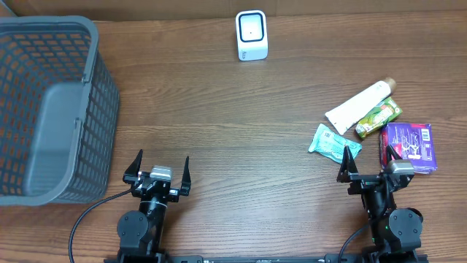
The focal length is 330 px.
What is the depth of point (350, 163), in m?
0.69
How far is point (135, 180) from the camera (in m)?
0.70
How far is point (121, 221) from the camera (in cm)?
60.4
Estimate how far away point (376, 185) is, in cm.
67.1
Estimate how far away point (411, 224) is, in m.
0.58
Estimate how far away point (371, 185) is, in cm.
67.0
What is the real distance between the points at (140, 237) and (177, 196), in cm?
13.5
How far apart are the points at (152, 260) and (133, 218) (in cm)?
10.4
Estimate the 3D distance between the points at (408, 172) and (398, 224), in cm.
15.2
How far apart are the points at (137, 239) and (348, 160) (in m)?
0.45
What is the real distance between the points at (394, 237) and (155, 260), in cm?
44.4
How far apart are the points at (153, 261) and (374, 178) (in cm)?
46.8
